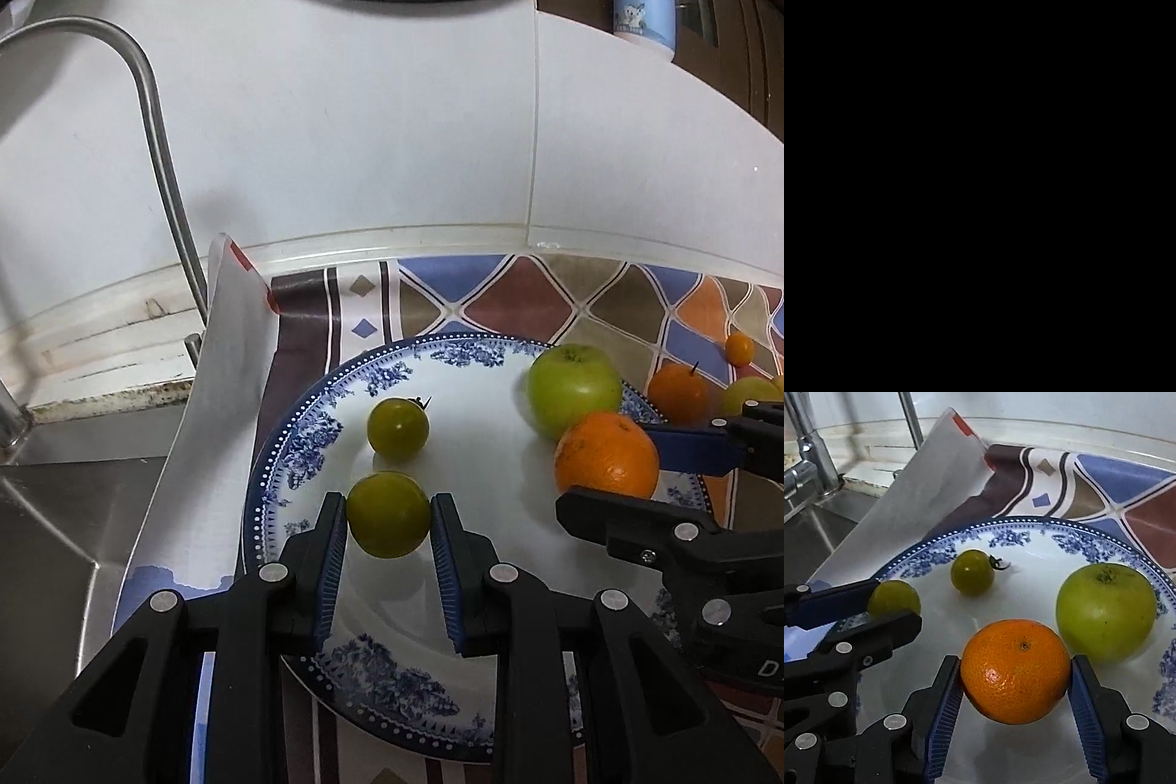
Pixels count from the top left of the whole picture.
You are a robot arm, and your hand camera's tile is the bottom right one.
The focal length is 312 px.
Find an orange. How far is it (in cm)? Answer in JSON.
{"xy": [1016, 671], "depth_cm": 9.9}
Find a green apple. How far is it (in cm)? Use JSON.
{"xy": [1105, 611], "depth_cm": 13.1}
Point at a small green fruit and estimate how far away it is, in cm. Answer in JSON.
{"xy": [895, 598], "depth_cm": 15.6}
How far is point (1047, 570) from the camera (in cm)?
20.4
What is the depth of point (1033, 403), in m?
0.254
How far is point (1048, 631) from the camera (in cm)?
11.3
